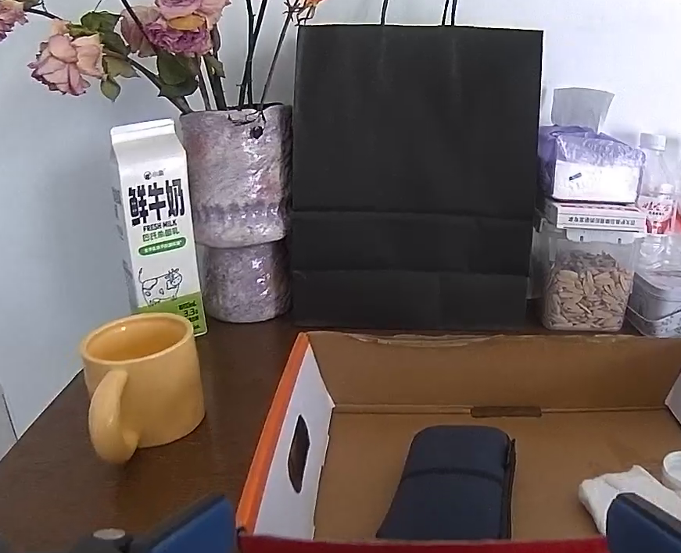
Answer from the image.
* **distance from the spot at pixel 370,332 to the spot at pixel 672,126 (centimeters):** 45.3
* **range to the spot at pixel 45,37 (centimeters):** 68.2
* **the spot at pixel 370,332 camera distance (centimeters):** 63.1
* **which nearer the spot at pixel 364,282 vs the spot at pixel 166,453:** spot at pixel 166,453
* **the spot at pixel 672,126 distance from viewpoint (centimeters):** 62.9
